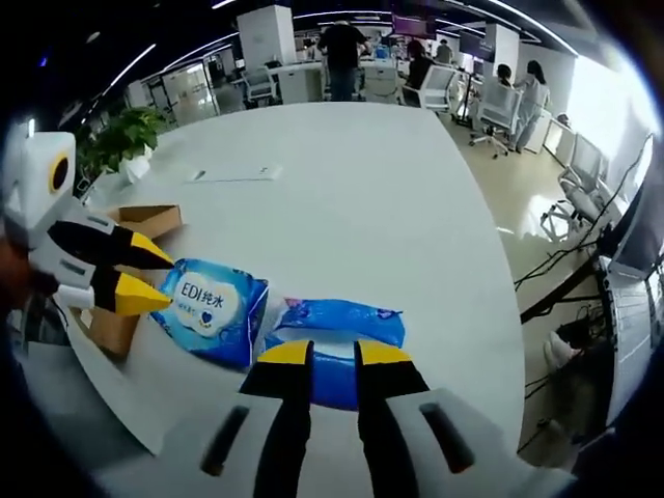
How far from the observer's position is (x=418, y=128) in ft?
1.949

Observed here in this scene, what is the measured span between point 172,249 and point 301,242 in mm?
263

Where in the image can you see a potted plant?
(125,135)

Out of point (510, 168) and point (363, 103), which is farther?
point (510, 168)

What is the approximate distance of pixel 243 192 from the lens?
42.4 centimetres

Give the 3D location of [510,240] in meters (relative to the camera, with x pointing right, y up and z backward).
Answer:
(1.318, 0.036, -1.221)

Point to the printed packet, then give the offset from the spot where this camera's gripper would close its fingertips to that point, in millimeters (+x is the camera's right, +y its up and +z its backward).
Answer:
(213, 306), offset (-154, -18, -99)

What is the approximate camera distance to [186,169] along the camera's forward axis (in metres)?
0.548

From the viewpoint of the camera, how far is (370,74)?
2.116 meters

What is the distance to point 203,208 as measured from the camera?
40.8 centimetres

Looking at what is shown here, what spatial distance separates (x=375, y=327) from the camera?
0.632 feet

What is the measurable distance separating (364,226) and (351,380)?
23.0 cm

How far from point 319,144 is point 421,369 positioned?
0.537 meters

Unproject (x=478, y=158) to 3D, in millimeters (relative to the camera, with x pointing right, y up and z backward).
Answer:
(1638, 975, -1911)

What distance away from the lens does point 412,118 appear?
655mm

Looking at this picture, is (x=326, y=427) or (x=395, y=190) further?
(x=395, y=190)

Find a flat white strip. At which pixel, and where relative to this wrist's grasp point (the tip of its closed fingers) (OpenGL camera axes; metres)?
(233, 173), offset (-0.254, 0.231, -0.352)

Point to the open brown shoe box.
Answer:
(130, 223)

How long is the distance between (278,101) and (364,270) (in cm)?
334.2

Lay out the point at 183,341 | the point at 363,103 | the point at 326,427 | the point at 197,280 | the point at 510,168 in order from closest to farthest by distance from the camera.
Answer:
the point at 326,427
the point at 183,341
the point at 197,280
the point at 363,103
the point at 510,168

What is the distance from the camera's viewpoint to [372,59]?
221.9cm
